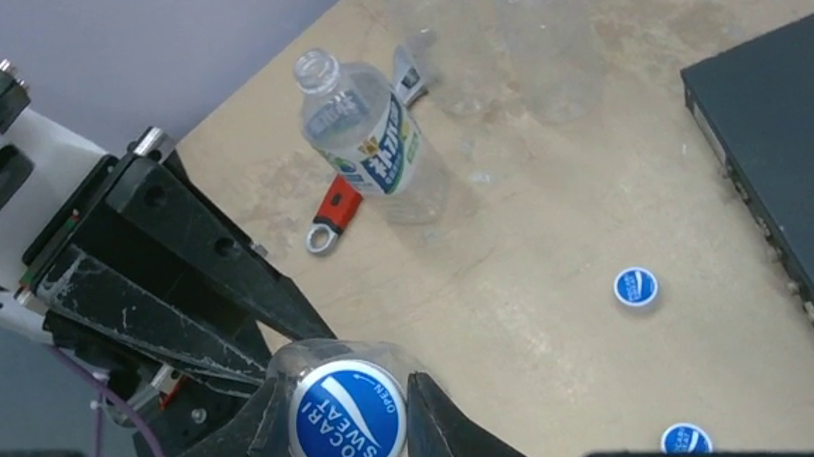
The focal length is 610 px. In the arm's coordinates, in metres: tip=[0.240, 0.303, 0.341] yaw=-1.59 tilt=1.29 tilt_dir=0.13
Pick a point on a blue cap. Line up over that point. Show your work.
Blue cap: pixel (349, 416)
Where the gripper would land: (349, 388)
Error right in the picture ≈ 0.002 m
Error up in the picture ≈ -0.008 m
Picture right, in the arm's axes = (cos(yaw), sin(yaw)) = (cos(-1.59), sin(-1.59)) = (-0.019, -1.000)
Picture up, in the arm's axes = (-sin(yaw), cos(yaw)) = (1.000, -0.019)
Move = error right * picture right + error up * picture up = 0.002 * (-0.019, -1.000) + (-0.008) * (1.000, -0.019) = (-0.008, -0.002) m
Target = tip + move = (0.240, 0.303) + (-0.008, -0.002) = (0.232, 0.301) m
Distance to move = sqrt((-0.008)^2 + (-0.002)^2) = 0.008 m
Lined up before moving (within 0.02 m)? 0.008 < 0.02, so yes
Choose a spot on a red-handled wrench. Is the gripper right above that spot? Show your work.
Red-handled wrench: pixel (332, 213)
Where the gripper would land: (349, 388)
Error right in the picture ≈ -0.176 m
Error up in the picture ≈ 0.268 m
Picture right, in the arm's axes = (cos(yaw), sin(yaw)) = (cos(-1.59), sin(-1.59)) = (-0.019, -1.000)
Picture up, in the arm's axes = (-sin(yaw), cos(yaw)) = (1.000, -0.019)
Move = error right * picture right + error up * picture up = -0.176 * (-0.019, -1.000) + 0.268 * (1.000, -0.019) = (0.271, 0.171) m
Target = tip + move = (0.240, 0.303) + (0.271, 0.171) = (0.511, 0.474) m
Distance to move = sqrt(0.271^2 + 0.171^2) = 0.320 m
Lined up (within 0.02 m)? 0.320 >= 0.02, so no
